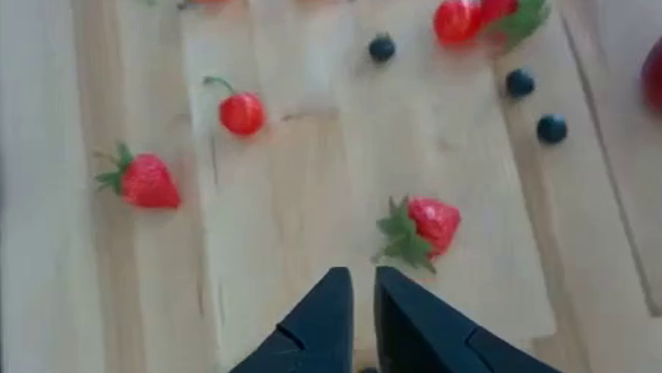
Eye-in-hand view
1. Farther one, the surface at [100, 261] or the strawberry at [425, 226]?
The surface at [100, 261]
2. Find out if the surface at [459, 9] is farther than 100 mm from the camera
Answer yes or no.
Yes
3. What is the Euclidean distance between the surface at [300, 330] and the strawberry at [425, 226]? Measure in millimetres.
165 mm
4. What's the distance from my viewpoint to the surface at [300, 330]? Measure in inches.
3 in
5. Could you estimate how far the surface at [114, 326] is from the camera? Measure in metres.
0.28 m
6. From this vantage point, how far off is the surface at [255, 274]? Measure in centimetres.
27 cm
